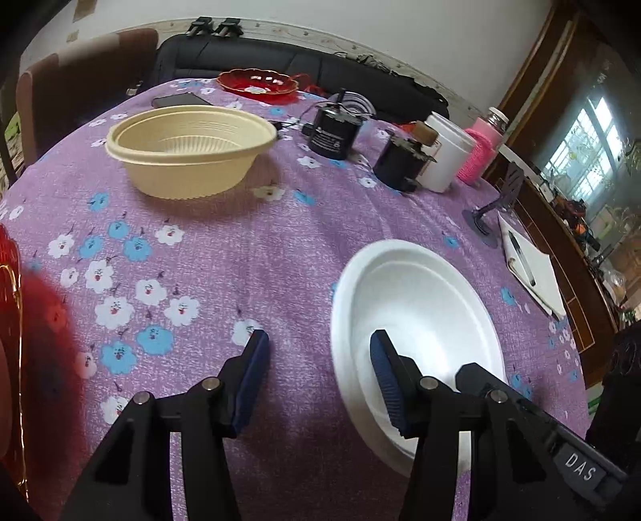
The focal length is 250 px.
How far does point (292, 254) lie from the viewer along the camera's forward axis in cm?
17.3

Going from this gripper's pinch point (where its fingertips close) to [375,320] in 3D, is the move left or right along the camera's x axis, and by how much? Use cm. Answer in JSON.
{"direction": "right", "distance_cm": 3.4}

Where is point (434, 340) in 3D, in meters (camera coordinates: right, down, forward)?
(0.081, 0.048, 0.155)

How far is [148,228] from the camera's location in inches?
5.67

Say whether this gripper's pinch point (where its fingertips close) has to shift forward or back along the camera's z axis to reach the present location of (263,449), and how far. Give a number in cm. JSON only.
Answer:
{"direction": "back", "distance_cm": 3.4}

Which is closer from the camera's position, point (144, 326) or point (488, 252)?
point (144, 326)

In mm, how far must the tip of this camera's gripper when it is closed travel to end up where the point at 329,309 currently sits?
29

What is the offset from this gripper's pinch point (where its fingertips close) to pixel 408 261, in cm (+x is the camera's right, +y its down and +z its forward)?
(5.5, -4.1, 1.5)

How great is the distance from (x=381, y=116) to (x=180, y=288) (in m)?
1.39

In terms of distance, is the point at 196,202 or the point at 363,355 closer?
the point at 363,355

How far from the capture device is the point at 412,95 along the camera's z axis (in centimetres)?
107.1

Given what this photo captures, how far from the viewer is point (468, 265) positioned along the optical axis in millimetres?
247

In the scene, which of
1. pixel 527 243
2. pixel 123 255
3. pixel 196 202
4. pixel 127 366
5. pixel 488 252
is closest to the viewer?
pixel 127 366

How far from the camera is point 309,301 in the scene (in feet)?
0.51

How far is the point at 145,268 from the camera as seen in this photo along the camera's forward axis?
12.8cm

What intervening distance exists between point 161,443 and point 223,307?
0.09m

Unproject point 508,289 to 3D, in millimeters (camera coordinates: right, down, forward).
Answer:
(254, 25, 259)

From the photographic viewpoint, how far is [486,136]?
35.5cm

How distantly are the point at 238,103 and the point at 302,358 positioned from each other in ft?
1.26

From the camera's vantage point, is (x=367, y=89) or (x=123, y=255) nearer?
(x=123, y=255)

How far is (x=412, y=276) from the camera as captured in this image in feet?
0.49

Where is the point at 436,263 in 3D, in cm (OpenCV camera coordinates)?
(7.6, -0.5, 14.8)

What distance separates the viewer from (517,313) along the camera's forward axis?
0.24 metres

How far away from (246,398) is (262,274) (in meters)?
0.09

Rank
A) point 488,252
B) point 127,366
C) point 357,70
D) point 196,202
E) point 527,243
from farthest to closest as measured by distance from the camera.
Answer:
point 357,70
point 527,243
point 488,252
point 196,202
point 127,366

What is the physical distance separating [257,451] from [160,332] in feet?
0.27

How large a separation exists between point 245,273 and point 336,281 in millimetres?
63
